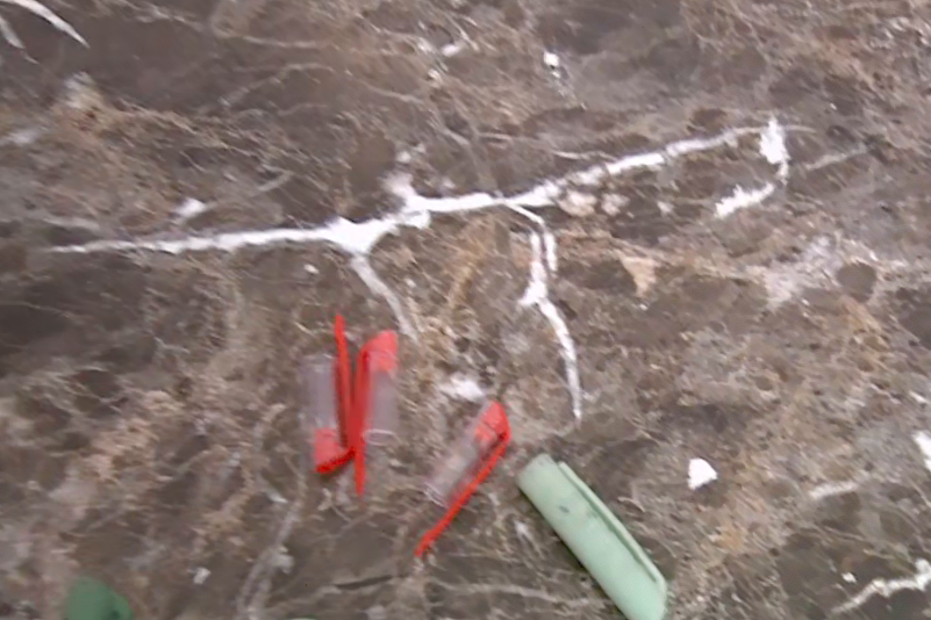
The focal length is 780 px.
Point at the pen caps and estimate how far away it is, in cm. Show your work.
Pixel: (593, 542)
Edge pixels: (531, 458), (664, 619)
Size in the image = sqrt((664 - 531)^2 + (619 - 458)^2) = 209 px
Actual size ≈ 6.0 cm
Depth = focal length * actual size / size in the image = 780 * 6.0 / 209 = 22.4 cm
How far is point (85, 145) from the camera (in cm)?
28.2
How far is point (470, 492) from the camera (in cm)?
24.2
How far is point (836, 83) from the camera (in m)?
0.34
